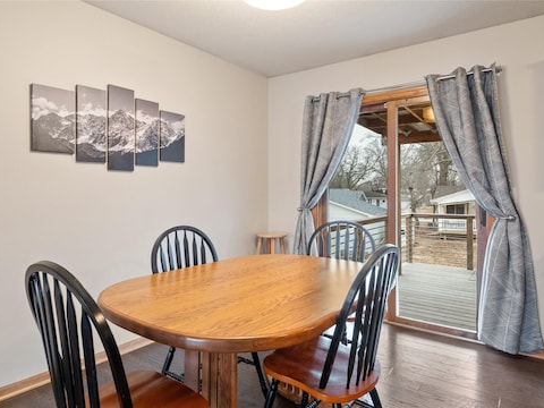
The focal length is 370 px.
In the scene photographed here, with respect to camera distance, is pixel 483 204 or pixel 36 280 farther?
pixel 483 204

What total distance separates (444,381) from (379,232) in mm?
1397

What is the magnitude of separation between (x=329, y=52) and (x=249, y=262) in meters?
2.15

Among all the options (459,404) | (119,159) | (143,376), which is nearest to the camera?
(143,376)

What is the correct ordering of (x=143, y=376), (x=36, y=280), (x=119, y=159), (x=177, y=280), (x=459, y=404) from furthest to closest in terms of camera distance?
(x=119, y=159), (x=459, y=404), (x=177, y=280), (x=143, y=376), (x=36, y=280)

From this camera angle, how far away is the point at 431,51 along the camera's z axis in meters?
3.13

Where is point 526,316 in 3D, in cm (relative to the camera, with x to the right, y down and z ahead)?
(178, 79, 273)

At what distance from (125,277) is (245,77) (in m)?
2.29

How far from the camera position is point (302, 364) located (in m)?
1.53

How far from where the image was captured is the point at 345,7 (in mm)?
2516

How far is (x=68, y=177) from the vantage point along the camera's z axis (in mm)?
2286

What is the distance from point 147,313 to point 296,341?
0.51 m

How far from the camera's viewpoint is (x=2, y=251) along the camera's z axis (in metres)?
1.99

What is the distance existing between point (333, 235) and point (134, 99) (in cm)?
229

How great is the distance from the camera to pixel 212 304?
137 centimetres

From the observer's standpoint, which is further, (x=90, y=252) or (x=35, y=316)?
(x=90, y=252)

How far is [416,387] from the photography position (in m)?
2.25

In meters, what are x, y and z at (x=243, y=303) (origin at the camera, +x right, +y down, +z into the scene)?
(-0.11, 0.38, 1.41)

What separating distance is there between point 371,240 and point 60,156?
2.04m

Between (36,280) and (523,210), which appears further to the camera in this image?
(523,210)

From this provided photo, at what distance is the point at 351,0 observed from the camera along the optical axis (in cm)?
243

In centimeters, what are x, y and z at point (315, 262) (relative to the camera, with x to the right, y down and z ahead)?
(25, 34, 219)

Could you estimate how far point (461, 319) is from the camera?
10.3ft
